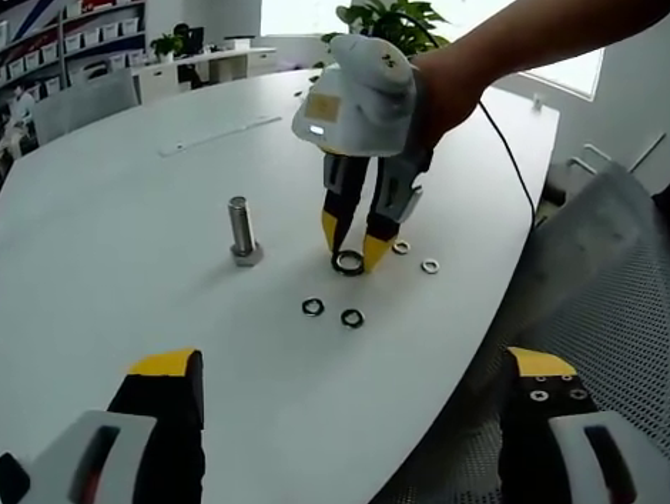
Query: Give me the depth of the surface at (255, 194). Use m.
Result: Roughly 0.39 m from the viewpoint.
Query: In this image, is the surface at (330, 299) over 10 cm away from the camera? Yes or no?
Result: yes
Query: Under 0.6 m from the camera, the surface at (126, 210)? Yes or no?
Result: yes
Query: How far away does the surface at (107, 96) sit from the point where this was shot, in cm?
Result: Around 72 cm.
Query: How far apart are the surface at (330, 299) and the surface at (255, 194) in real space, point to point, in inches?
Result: About 8 in.
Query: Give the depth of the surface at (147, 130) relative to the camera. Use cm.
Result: Looks like 60 cm.
